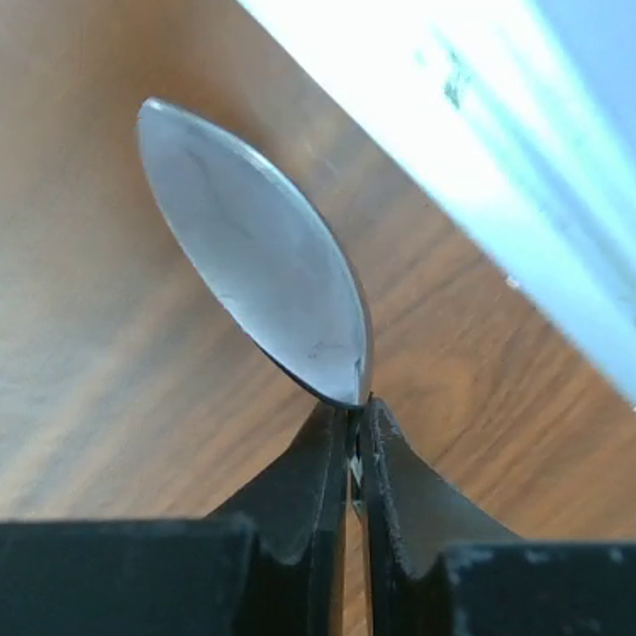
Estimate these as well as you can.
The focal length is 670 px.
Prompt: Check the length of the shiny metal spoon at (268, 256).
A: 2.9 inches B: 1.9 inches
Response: A

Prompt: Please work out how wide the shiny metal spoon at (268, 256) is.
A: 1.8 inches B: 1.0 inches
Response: B

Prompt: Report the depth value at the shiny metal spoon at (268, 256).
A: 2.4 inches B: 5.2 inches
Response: B

